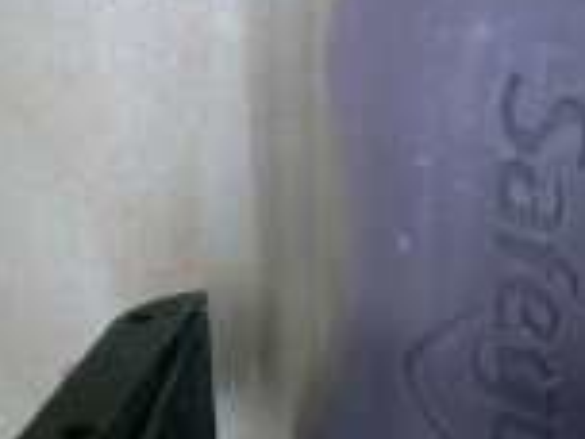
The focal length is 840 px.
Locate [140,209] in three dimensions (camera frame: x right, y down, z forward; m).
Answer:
(-0.020, -0.001, 0.115)

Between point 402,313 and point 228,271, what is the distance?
0.150ft

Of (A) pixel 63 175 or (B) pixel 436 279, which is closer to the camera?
(B) pixel 436 279

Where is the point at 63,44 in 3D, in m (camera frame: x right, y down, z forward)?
(-0.029, -0.022, 0.112)

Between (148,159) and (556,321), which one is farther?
(148,159)

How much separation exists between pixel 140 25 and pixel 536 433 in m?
0.071

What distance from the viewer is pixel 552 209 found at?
69 millimetres

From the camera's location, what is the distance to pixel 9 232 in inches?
4.64

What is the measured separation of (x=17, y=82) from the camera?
0.114 metres

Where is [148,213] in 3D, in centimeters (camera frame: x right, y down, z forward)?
(-1.9, -0.1, 11.5)

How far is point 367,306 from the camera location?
76 millimetres

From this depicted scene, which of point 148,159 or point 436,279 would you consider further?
point 148,159

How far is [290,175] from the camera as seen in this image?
11.3cm

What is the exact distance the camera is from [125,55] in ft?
0.367

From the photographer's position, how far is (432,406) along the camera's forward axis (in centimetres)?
7.3

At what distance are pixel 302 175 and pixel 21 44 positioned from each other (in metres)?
0.039

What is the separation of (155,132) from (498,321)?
2.31 inches

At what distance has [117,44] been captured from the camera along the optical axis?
0.367 ft

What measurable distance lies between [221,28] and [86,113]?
2.1 centimetres

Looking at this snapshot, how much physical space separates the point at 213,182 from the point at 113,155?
14 millimetres

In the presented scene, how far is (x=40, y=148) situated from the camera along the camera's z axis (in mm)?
115
